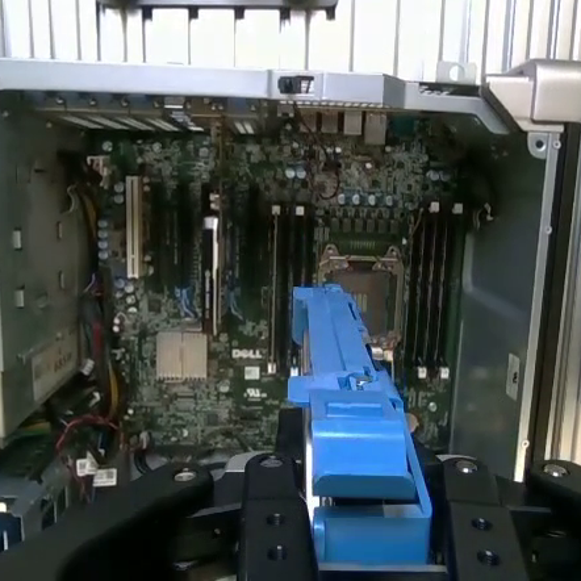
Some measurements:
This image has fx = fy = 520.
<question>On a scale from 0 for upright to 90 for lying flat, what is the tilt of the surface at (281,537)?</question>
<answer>3 degrees.</answer>
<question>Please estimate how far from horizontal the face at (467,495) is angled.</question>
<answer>89 degrees.</answer>
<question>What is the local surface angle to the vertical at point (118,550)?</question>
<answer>36 degrees.</answer>
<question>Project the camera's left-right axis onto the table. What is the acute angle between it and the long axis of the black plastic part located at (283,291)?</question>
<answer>89 degrees.</answer>
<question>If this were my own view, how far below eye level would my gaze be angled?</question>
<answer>84 degrees.</answer>
